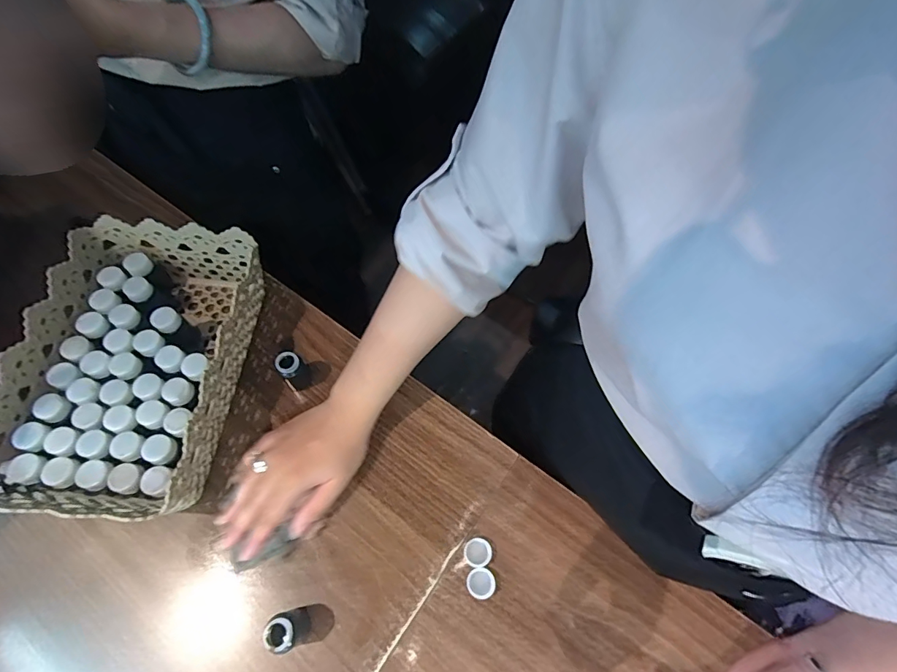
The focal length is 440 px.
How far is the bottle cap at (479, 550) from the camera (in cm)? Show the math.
Edges: (478, 536), (478, 568)
True size ≈ 3.1 cm
Apparent size = 568 - 536 = 32 px
Depth = focal length * true size / apparent size = 440 * 3.1 / 32 = 42.6 cm
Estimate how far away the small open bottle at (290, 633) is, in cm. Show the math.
Edges: (262, 639), (311, 623)
True size ≈ 4.4 cm
Apparent size = sqrt((311 - 262)^2 + (639 - 623)^2) = 52 px
Depth = focal length * true size / apparent size = 440 * 4.4 / 52 = 37.2 cm
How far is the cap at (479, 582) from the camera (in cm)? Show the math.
Edges: (481, 567), (481, 600)
True size ≈ 3.2 cm
Apparent size = 600 - 567 = 33 px
Depth = focal length * true size / apparent size = 440 * 3.2 / 33 = 42.7 cm
